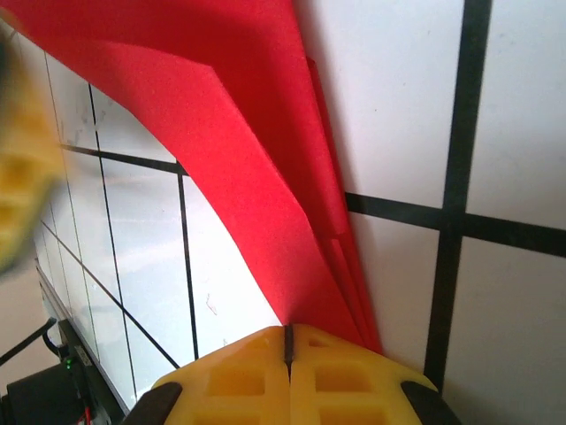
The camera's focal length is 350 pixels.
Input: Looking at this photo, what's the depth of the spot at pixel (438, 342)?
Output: 2.6 in.
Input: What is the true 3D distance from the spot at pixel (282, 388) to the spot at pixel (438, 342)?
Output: 1.2 in.
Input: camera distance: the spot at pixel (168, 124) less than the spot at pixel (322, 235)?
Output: No.
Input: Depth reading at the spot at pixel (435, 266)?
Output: 2.5 in.
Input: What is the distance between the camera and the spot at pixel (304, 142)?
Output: 2.9 in.
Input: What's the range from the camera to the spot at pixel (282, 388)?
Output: 2.4 in.
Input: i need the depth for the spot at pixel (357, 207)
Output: 2.9 in.
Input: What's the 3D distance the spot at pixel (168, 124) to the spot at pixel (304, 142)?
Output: 1.8 in.
